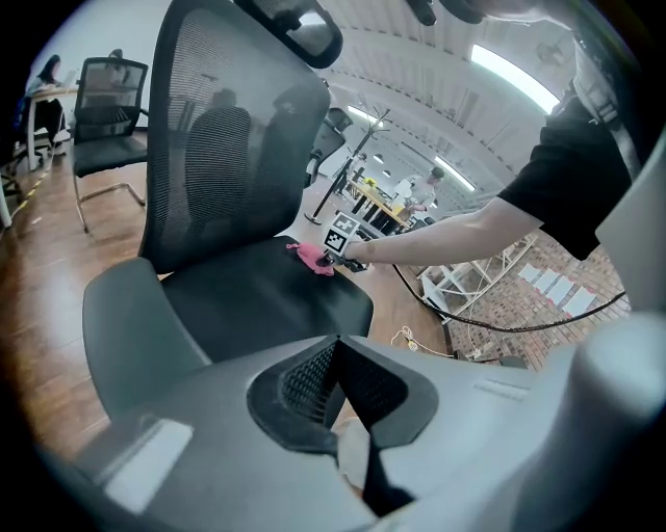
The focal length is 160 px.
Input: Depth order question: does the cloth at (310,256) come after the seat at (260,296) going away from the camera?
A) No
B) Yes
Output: B) Yes
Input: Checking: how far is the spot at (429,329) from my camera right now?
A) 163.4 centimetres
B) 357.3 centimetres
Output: A) 163.4 centimetres
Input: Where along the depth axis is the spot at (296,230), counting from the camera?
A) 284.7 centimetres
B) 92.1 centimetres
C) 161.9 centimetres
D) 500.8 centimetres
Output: C) 161.9 centimetres
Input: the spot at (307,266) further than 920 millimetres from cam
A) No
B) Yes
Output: A) No
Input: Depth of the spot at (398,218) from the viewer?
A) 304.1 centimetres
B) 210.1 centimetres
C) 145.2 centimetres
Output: C) 145.2 centimetres
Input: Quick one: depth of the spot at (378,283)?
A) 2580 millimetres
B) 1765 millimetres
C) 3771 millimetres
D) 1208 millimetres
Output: B) 1765 millimetres
